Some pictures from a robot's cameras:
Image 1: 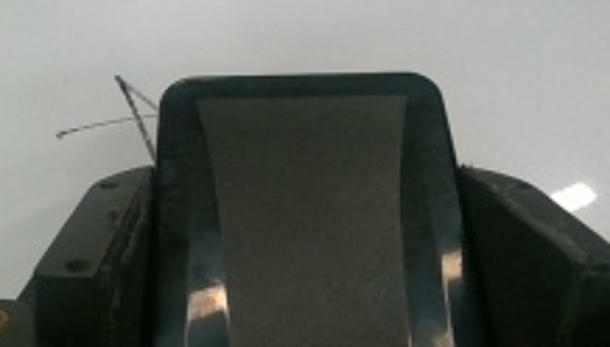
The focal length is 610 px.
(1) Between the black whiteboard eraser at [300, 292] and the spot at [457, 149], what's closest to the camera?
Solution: The closer one is the black whiteboard eraser at [300, 292].
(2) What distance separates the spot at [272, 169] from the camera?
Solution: It's about 9.1 centimeters away.
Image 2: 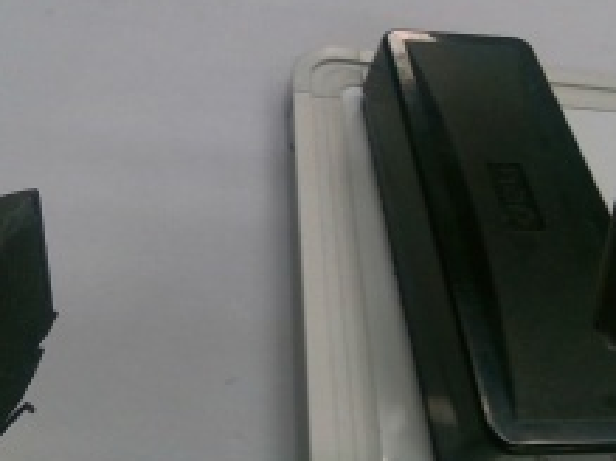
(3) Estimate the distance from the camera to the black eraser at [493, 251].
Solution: Looks like 14.8 centimeters.
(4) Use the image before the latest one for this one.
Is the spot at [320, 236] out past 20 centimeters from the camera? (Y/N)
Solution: N
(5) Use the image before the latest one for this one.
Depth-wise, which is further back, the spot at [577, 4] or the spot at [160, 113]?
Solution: That would be the spot at [577, 4].
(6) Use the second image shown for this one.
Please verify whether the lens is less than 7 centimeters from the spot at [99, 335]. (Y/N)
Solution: N
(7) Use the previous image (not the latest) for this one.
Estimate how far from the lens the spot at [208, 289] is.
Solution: The camera is 8.1 centimeters from the spot at [208, 289].
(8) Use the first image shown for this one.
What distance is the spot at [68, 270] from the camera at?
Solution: Estimated at 6.7 centimeters.
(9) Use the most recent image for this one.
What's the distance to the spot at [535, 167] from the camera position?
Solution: Depth: 16.5 centimeters.
